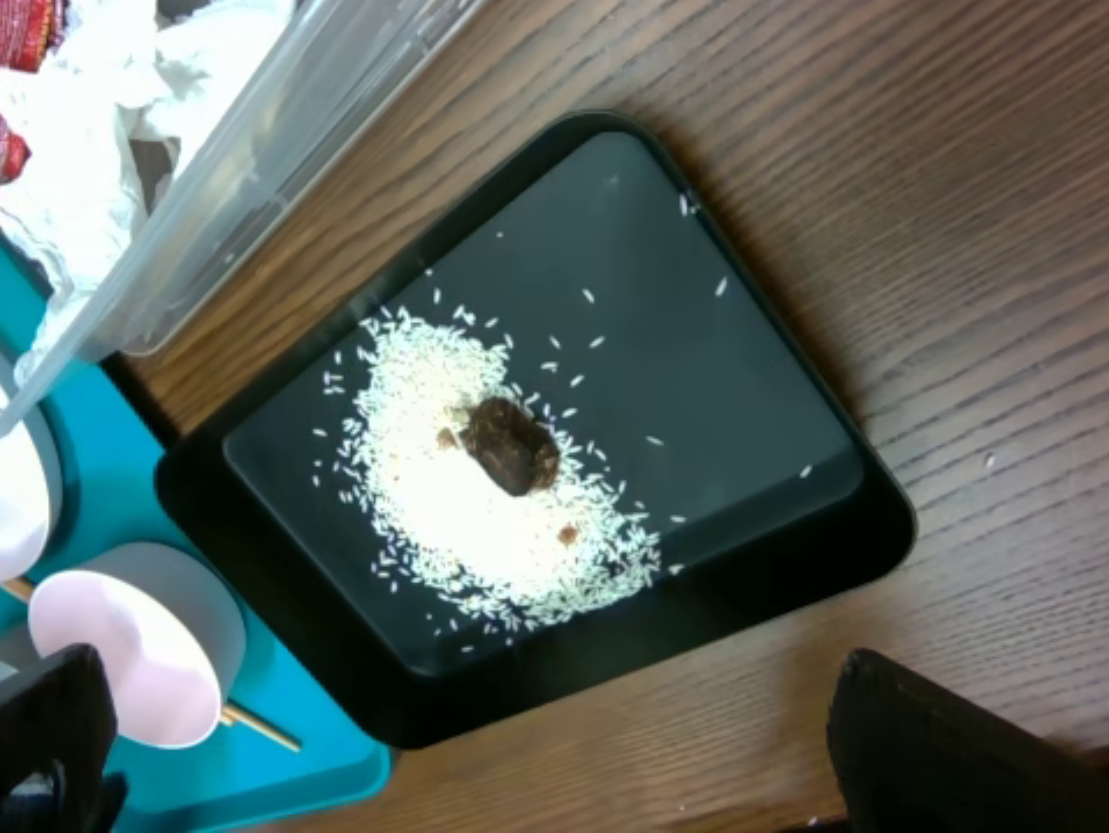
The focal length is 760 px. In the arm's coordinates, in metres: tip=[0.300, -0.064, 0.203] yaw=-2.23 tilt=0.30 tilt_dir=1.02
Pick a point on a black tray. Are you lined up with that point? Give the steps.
Black tray: at (578, 221)
Spot straight below the gripper: (638, 266)
Gap right in the picture ≈ -0.023 m
Gap up in the picture ≈ 0.015 m
Picture right, in the arm's axes = (cos(yaw), sin(yaw)) = (cos(-2.23), sin(-2.23)) = (-0.612, -0.790)
Picture up, in the arm's axes = (-sin(yaw), cos(yaw)) = (0.790, -0.612)
Move = gap right × picture right + gap up × picture up = -0.023 × (-0.612, -0.790) + 0.015 × (0.790, -0.612) = (0.026, 0.009) m
Target = tip + move = (0.300, -0.064) + (0.026, 0.009) = (0.326, -0.055) m
Length of the move = √(0.026² + 0.009²) = 0.028 m
Lined up (within 0.02 m)? 0.028 ≥ 0.02, so no
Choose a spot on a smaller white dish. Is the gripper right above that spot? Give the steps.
Smaller white dish: at (140, 604)
Spot straight below the gripper: (638, 266)
Gap right in the picture ≈ -0.222 m
Gap up in the picture ≈ -0.179 m
Picture right, in the arm's axes = (cos(yaw), sin(yaw)) = (cos(-2.23), sin(-2.23)) = (-0.612, -0.790)
Picture up, in the arm's axes = (-sin(yaw), cos(yaw)) = (0.790, -0.612)
Move = gap right × picture right + gap up × picture up = -0.222 × (-0.612, -0.790) + (-0.179) × (0.790, -0.612) = (-0.006, 0.285) m
Target = tip + move = (0.300, -0.064) + (-0.006, 0.285) = (0.294, 0.221) m
Length of the move = √((-0.006)² + 0.285²) = 0.285 m
Lined up (within 0.02 m)? 0.285 ≥ 0.02, so no
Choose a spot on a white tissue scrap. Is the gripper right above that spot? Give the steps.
White tissue scrap: at (219, 42)
Spot straight below the gripper: (638, 266)
Gap right in the picture ≈ -0.148 m
Gap up in the picture ≈ 0.074 m
Picture right, in the arm's axes = (cos(yaw), sin(yaw)) = (cos(-2.23), sin(-2.23)) = (-0.612, -0.790)
Picture up, in the arm's axes = (-sin(yaw), cos(yaw)) = (0.790, -0.612)
Move = gap right × picture right + gap up × picture up = -0.148 × (-0.612, -0.790) + 0.074 × (0.790, -0.612) = (0.149, 0.072) m
Target = tip + move = (0.300, -0.064) + (0.149, 0.072) = (0.449, 0.008) m
Length of the move = √(0.149² + 0.072²) = 0.165 m
Lined up (within 0.02 m)? 0.165 ≥ 0.02, so no
